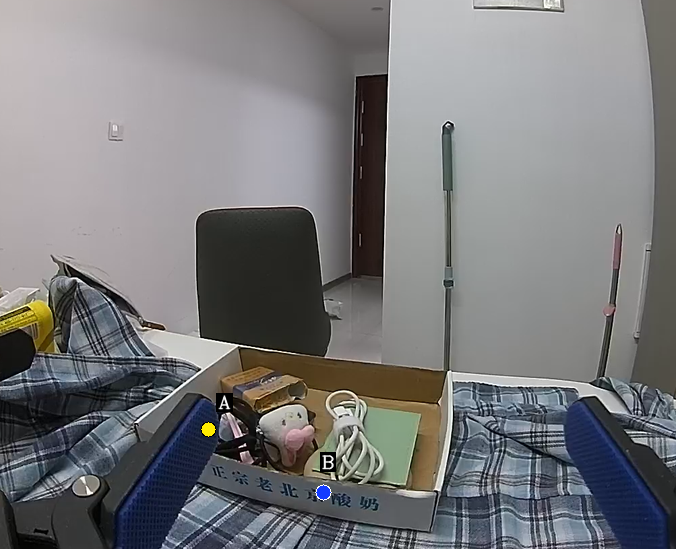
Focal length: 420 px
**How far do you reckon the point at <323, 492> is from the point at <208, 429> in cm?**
18.6

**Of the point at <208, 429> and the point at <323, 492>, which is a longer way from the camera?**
point at <323, 492>

